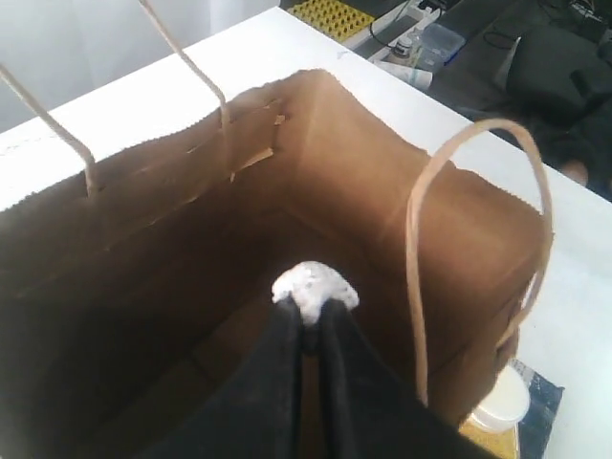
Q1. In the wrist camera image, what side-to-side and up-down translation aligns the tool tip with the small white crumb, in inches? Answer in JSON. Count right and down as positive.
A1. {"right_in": 0.0, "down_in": -0.6}

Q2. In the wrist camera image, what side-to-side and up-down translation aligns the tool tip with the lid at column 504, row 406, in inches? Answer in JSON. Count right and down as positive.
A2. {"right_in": 4.5, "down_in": 5.3}

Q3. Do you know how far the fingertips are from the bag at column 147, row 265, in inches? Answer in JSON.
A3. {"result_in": 6.9}

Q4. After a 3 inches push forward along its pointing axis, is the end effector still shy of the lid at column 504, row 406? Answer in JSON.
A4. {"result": true}

